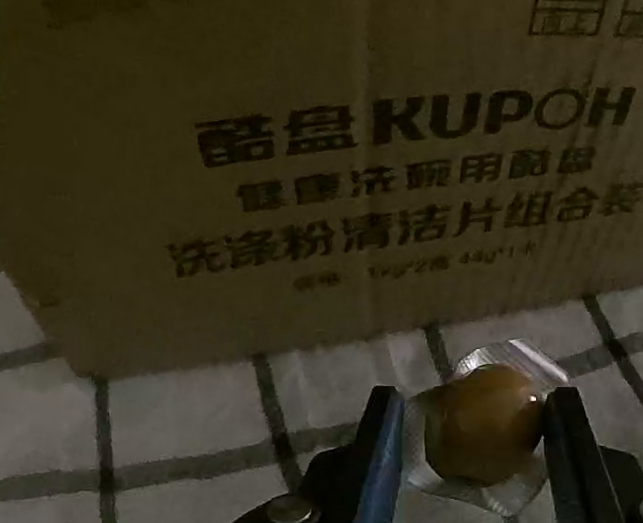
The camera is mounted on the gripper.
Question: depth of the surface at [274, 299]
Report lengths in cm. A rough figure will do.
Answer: 17 centimetres

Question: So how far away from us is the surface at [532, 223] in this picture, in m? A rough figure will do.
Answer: 0.16 metres

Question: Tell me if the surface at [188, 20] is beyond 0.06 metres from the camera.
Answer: yes

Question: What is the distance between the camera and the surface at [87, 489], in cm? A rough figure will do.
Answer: 17 centimetres

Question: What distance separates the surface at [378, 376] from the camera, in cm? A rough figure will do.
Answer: 18 centimetres

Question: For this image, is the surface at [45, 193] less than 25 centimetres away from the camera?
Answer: yes

